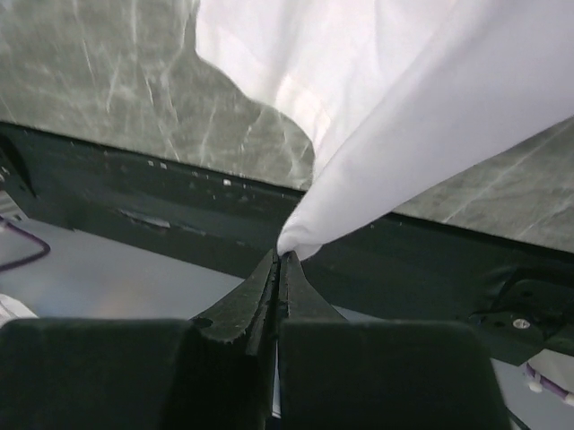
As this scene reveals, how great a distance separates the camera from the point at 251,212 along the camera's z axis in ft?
0.865

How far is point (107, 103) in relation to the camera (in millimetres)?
238

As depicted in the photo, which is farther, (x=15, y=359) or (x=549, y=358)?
(x=549, y=358)

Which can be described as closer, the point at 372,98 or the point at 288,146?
the point at 372,98

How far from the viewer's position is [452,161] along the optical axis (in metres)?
0.168

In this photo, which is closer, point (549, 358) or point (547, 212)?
point (547, 212)

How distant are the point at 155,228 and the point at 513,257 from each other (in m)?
0.280

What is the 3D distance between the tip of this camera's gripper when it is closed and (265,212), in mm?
112

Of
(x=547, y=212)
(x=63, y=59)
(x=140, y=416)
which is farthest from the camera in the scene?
(x=63, y=59)

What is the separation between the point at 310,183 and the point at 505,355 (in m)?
0.215

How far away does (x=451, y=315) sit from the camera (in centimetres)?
27.0

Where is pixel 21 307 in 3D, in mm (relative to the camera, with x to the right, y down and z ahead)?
(-294, 102, 376)

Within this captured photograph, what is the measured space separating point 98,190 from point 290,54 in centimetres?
22.7

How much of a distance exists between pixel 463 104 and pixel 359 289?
0.565ft

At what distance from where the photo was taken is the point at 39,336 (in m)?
0.033

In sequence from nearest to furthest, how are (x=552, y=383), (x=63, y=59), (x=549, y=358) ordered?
1. (x=63, y=59)
2. (x=549, y=358)
3. (x=552, y=383)

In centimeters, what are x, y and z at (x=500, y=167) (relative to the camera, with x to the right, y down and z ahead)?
(10.5, -2.4, 17.8)

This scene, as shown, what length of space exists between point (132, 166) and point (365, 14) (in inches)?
8.08

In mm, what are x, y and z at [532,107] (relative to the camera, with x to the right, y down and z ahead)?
(101, -45, 148)

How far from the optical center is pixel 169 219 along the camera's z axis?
303mm

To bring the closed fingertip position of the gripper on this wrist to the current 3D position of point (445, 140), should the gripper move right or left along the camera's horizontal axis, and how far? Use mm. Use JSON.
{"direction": "right", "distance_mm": 75}

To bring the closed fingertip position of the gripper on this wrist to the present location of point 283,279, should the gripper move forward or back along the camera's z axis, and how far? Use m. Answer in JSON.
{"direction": "back", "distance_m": 0.042}

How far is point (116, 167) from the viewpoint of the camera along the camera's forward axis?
28.1 cm

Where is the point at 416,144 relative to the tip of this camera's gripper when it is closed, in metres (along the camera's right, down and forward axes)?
(0.061, -0.050, 0.011)

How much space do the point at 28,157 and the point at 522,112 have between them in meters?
0.375

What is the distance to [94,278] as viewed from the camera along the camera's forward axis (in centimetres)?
38.5

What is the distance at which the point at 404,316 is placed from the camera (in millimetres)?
290
